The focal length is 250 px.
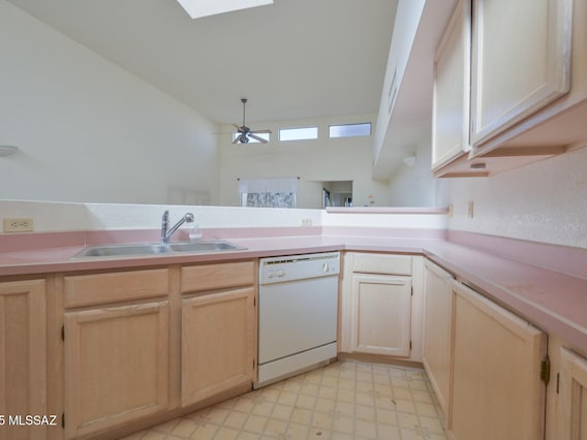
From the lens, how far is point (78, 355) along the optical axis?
1.06 m

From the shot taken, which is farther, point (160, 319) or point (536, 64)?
point (160, 319)

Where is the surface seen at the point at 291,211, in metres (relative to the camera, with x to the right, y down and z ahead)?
(-0.01, -0.08, 2.23)

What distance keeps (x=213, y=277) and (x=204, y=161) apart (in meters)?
5.42

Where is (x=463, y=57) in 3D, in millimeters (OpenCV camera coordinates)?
(691, -661, 1006)

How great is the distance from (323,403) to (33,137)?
418 centimetres

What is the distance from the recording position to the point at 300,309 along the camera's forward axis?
1.60m

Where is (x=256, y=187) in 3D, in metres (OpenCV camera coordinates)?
(-0.94, -0.84, 6.46)

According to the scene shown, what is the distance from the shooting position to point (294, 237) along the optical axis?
2164mm

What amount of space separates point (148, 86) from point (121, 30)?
1386 mm

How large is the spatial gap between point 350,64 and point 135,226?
3683mm

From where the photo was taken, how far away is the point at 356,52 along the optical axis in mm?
3442

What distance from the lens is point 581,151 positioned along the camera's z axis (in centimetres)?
85

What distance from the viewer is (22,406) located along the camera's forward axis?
99cm

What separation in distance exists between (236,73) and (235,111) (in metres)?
1.69

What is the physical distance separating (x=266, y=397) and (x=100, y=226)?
144cm

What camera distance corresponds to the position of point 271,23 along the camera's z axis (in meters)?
2.93

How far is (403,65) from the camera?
1.55m

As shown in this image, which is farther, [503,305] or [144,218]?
[144,218]

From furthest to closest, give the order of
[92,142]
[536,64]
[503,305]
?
1. [92,142]
2. [503,305]
3. [536,64]

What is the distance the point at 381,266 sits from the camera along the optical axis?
5.64 feet

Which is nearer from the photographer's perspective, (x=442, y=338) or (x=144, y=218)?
(x=442, y=338)

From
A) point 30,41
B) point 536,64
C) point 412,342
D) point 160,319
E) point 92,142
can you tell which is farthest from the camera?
point 92,142
